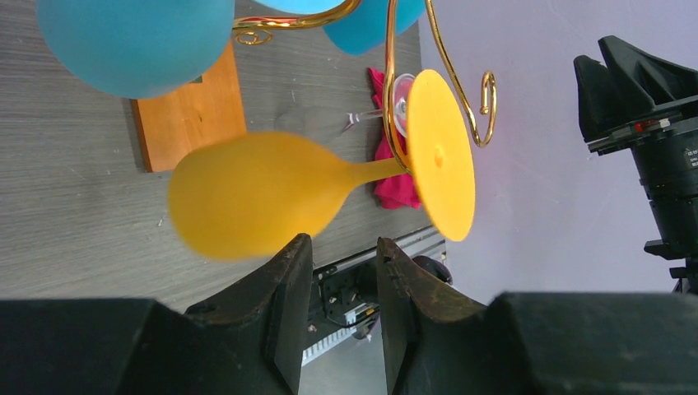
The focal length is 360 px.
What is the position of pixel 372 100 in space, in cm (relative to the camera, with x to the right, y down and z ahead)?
(4.4, -18.4, 66.1)

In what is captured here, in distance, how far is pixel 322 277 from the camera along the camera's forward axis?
1.848 ft

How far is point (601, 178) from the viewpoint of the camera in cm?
62.8

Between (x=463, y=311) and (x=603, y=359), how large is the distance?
0.043m

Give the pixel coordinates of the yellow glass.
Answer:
(247, 193)

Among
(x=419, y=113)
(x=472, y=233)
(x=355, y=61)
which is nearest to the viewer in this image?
(x=419, y=113)

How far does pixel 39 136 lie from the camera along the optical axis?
12.34 inches

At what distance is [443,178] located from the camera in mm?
164

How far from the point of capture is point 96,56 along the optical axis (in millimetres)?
161

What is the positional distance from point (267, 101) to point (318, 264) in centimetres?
25.8

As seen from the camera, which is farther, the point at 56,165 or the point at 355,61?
the point at 355,61

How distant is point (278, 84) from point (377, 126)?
0.229 m

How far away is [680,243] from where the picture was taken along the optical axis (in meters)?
0.318

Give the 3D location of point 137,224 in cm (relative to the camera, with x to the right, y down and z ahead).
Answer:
(-22.2, 2.6, 37.2)

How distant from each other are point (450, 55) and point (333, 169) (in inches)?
27.29

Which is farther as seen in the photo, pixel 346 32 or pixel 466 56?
pixel 466 56

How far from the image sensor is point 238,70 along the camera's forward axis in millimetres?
457

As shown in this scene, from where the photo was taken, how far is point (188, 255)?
16.23 inches
